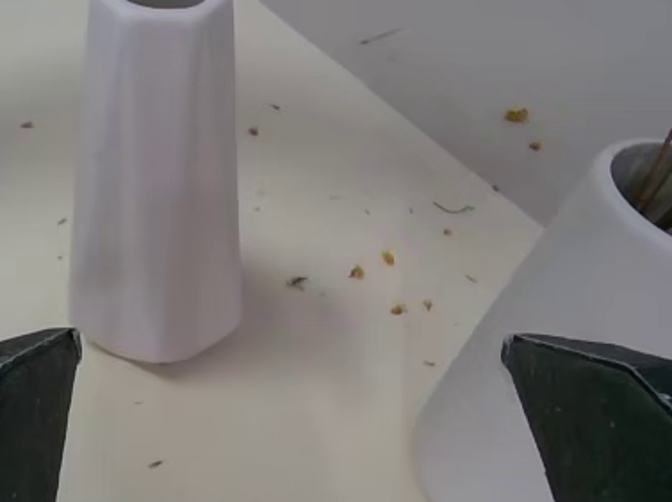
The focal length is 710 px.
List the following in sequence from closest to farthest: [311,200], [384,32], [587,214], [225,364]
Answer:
[587,214] < [225,364] < [311,200] < [384,32]

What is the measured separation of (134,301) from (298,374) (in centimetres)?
8.2

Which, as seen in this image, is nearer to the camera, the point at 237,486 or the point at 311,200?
the point at 237,486

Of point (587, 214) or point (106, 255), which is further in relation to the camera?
point (106, 255)

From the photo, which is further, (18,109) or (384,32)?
(384,32)

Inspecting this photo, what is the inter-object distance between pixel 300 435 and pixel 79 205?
0.13 meters

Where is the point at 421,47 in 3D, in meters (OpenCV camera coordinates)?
(0.064, -0.158, 0.566)

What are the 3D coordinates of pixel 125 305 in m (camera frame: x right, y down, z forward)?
(-0.081, 0.021, 0.265)

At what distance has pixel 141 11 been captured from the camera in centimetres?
20.8

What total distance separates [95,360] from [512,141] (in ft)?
1.05

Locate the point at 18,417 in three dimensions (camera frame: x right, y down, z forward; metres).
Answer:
(-0.035, 0.018, 0.073)

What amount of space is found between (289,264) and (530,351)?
0.850 ft

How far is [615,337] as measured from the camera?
0.635 feet

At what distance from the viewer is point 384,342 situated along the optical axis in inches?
13.08

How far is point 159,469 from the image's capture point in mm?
258

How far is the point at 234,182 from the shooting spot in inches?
10.18

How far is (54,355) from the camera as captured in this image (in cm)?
8.8

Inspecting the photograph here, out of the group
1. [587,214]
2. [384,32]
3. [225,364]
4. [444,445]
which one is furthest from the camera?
[384,32]

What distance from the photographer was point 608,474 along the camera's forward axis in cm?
8.4

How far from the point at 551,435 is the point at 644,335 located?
0.10 m

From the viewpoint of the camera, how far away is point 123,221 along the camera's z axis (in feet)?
0.80

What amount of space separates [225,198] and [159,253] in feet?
0.10

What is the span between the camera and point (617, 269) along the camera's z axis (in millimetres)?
188
